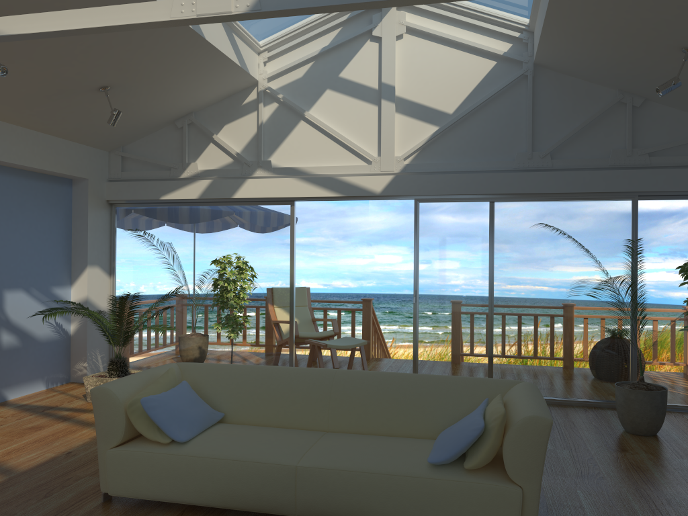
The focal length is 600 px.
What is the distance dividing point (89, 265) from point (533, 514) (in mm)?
5292

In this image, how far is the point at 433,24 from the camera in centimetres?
597

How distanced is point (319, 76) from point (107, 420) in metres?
4.22

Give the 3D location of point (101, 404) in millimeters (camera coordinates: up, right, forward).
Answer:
(-803, -1329, 3260)

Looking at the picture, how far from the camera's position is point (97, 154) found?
6.57 m

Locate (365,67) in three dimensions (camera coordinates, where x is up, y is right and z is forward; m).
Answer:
(1.96, 0.22, 6.13)

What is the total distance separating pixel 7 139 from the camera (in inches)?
210

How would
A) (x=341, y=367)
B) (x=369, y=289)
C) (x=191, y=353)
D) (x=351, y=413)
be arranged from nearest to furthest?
1. (x=351, y=413)
2. (x=191, y=353)
3. (x=341, y=367)
4. (x=369, y=289)

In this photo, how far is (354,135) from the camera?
615 centimetres

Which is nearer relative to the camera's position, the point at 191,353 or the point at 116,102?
the point at 116,102

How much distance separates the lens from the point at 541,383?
5690 mm

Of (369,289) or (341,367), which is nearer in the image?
(341,367)

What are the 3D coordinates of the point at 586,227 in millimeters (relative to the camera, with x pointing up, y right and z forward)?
(287, 2278, 5603)

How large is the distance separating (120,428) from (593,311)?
4.28m

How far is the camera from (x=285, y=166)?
249 inches

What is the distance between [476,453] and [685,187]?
383 centimetres

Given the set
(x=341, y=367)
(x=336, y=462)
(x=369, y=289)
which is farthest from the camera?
(x=369, y=289)

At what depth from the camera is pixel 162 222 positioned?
21.9ft

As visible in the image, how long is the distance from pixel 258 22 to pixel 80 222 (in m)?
2.84

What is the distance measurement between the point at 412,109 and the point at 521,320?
2.35 meters

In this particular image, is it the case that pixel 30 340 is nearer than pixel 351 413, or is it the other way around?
pixel 351 413

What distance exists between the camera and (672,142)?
17.7 feet

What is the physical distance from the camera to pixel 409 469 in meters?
2.88
